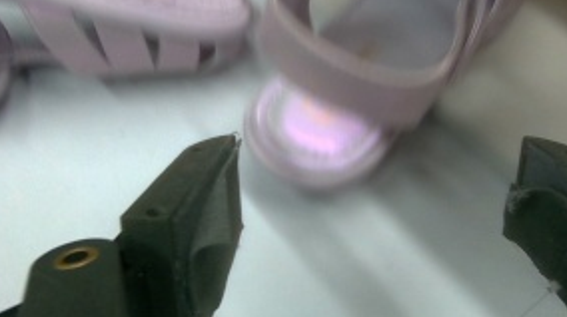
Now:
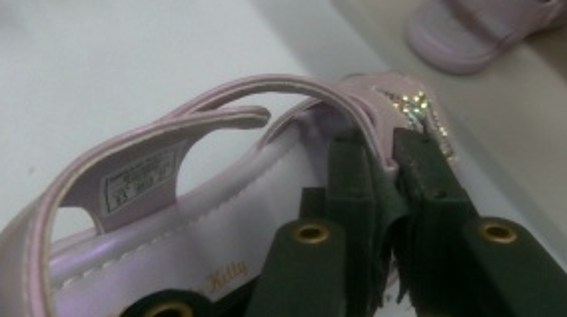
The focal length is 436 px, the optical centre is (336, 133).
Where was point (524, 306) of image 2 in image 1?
on the gripper
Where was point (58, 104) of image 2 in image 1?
out of view
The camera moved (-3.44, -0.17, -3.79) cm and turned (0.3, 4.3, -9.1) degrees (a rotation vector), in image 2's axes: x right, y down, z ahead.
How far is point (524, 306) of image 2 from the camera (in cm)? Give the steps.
In image 1: it moves with the camera, so can't triangulate
Depth by eye ≈ 5.5 cm
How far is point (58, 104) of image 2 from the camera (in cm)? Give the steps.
In image 1: out of view, so can't triangulate
Depth by eye ≈ 19.2 cm
